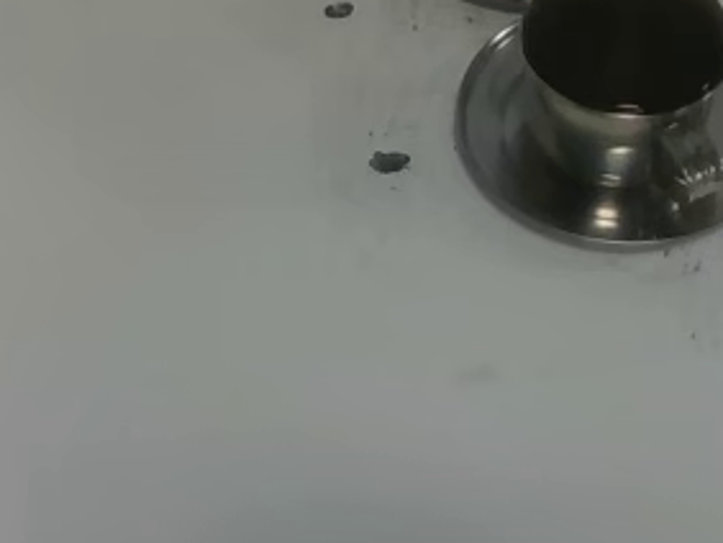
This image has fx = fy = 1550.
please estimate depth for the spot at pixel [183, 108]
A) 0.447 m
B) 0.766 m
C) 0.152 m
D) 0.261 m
A
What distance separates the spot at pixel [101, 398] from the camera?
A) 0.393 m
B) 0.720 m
A
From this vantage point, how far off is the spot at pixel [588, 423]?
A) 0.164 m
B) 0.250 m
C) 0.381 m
C
